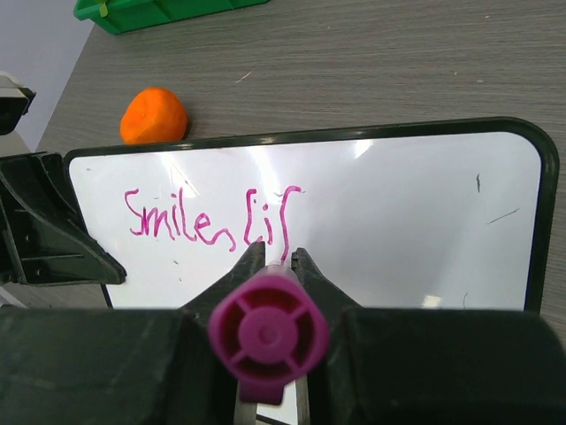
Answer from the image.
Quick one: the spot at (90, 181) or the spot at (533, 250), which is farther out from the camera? The spot at (90, 181)
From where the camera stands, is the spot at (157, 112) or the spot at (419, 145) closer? The spot at (419, 145)
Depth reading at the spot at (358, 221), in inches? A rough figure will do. 7 inches
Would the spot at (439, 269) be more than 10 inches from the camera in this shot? No
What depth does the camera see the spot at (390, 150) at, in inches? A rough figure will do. 6 inches
